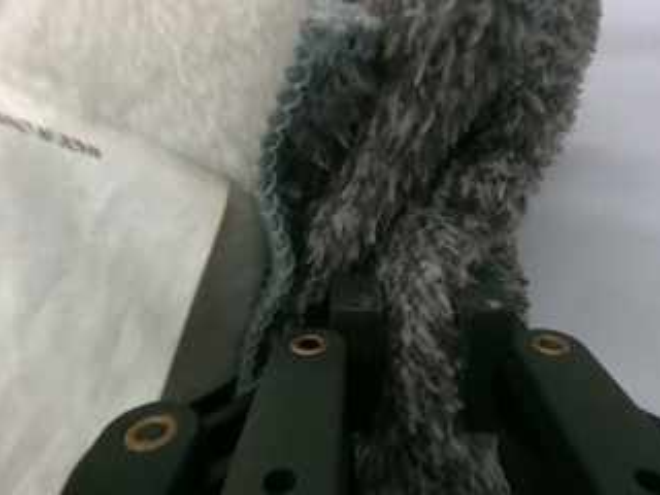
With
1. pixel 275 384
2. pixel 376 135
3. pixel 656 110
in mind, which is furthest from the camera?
pixel 656 110

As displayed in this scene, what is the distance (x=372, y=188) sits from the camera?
0.087m

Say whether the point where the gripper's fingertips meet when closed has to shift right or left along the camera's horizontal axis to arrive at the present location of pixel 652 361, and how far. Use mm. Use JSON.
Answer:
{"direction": "right", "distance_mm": 89}

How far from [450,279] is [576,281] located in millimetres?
99

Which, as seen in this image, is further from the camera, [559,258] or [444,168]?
[559,258]

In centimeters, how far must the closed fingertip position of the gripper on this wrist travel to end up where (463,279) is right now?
3.0

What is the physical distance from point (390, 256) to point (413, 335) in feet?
0.056

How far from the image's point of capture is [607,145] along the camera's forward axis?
158 mm

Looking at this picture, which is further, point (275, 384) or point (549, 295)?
point (549, 295)

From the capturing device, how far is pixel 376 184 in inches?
3.40

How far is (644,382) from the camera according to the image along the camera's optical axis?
0.140m

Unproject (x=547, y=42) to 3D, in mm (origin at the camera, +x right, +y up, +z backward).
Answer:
(41, 39, -81)

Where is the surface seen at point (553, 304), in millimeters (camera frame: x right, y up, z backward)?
(82, -21, -157)

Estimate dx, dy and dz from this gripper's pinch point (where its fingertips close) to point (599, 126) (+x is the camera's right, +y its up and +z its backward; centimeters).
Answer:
(8.3, 5.2, -4.9)

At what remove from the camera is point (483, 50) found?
79mm

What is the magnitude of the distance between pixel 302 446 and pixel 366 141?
0.056 meters

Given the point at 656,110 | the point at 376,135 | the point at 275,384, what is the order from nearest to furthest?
the point at 275,384 → the point at 376,135 → the point at 656,110

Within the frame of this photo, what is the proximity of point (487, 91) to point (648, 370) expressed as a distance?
119mm

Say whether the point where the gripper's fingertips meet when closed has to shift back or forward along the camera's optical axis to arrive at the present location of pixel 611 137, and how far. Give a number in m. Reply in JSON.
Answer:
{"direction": "forward", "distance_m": 0.046}

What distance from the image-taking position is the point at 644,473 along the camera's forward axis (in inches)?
1.80

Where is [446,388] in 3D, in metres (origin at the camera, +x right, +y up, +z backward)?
(0.020, -0.025, -0.077)

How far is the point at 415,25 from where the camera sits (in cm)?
7.8

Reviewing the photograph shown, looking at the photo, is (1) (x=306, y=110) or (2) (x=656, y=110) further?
(2) (x=656, y=110)

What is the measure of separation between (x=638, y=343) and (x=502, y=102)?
11.0cm

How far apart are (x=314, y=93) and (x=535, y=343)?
0.058 metres

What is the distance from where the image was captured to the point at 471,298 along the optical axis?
0.254ft

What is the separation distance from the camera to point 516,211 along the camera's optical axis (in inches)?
3.47
